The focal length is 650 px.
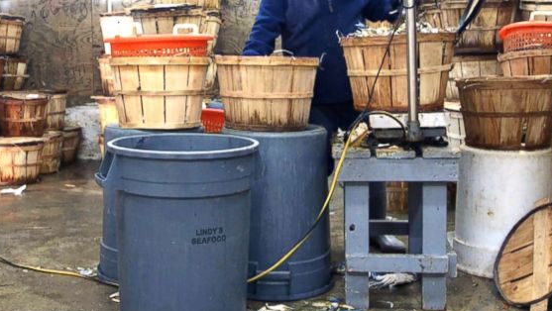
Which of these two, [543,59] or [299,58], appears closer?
[299,58]

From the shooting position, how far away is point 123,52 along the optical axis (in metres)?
3.83

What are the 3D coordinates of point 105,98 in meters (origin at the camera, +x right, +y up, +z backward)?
(-2.04, 0.68, -7.61)

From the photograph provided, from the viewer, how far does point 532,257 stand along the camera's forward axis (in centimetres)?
370

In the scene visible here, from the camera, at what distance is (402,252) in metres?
4.56

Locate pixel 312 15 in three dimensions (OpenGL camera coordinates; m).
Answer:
(0.24, 0.93, -4.29)

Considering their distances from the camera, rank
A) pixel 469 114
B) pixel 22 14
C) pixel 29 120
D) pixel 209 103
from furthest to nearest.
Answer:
pixel 22 14
pixel 29 120
pixel 209 103
pixel 469 114

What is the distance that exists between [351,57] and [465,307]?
151 centimetres

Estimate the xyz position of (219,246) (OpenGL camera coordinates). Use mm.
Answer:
(-262, -414, -2988)

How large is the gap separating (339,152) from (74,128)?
5.85 m

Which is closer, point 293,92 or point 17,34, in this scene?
point 293,92

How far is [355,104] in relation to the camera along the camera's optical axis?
12.3 feet

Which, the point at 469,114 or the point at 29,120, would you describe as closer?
the point at 469,114

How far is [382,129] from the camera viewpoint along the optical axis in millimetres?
3571

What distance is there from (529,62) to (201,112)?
2.35 meters

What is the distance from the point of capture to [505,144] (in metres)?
4.06

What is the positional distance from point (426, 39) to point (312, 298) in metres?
1.57

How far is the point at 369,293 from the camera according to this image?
3.82m

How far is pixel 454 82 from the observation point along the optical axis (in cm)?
605

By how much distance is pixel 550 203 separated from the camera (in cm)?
375

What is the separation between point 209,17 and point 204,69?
11.1 ft

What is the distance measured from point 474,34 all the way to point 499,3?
341mm

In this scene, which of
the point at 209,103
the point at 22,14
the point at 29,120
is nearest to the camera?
the point at 209,103
